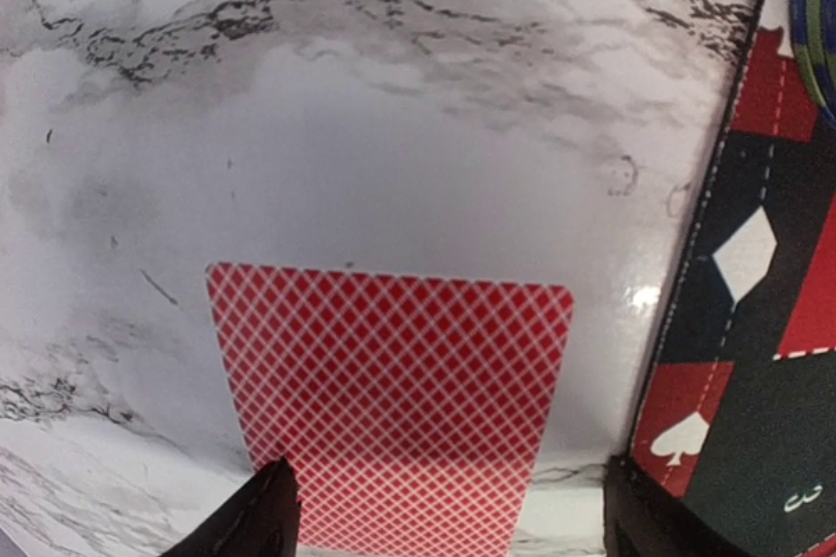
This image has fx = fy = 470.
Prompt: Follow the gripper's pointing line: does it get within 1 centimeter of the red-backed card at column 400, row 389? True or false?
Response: false

